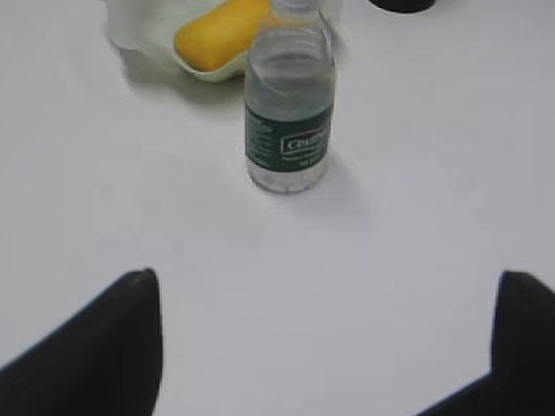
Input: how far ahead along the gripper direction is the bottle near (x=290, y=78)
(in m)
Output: 0.283 m.
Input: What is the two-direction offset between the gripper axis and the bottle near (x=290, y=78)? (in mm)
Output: 16 mm to the left; 32 mm down.
